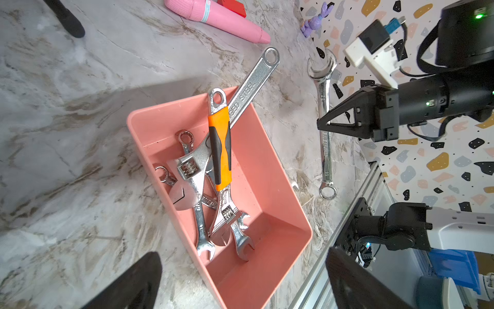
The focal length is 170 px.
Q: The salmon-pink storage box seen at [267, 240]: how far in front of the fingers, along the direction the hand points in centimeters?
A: 14.0
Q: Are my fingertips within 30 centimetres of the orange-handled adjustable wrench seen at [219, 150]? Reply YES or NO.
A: YES
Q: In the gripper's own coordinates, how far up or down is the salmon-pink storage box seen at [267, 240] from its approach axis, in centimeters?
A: down: 15.7
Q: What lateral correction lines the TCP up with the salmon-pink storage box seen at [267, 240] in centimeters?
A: right: 3.8
